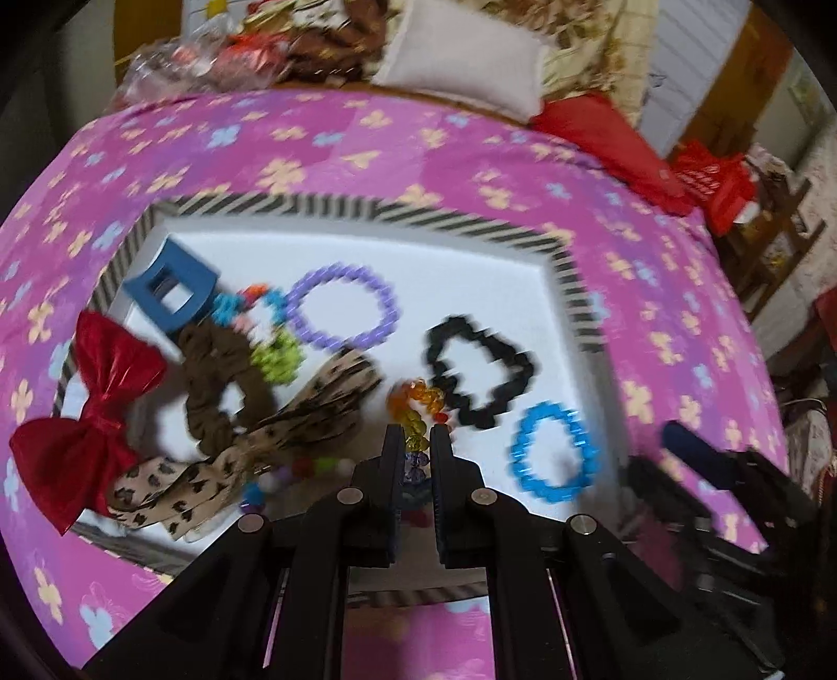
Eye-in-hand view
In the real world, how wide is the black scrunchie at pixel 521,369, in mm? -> Around 58 mm, I'd say.
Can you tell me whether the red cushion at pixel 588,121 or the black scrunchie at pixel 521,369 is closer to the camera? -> The black scrunchie is in front.
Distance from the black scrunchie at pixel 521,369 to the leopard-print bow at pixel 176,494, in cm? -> I get 19.0 cm.
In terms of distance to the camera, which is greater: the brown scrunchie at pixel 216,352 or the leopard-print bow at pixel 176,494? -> The brown scrunchie is farther.
